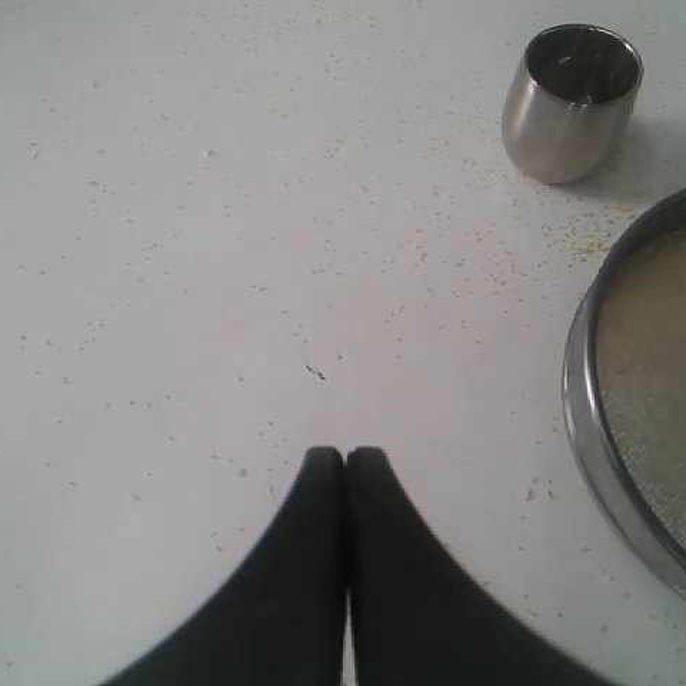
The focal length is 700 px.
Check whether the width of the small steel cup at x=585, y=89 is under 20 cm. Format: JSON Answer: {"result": true}
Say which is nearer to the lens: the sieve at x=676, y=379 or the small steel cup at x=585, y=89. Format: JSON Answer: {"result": "sieve"}
